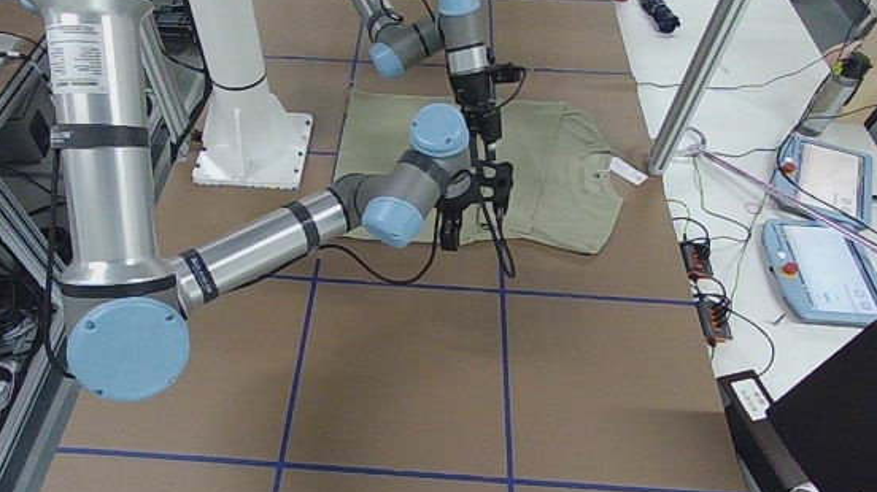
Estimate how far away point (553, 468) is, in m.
1.021
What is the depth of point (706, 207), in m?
1.520
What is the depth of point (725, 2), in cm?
109.8
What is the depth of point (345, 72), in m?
1.684
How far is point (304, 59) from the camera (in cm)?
171.2
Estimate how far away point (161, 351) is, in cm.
61.2
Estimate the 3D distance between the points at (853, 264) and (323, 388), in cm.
127.4
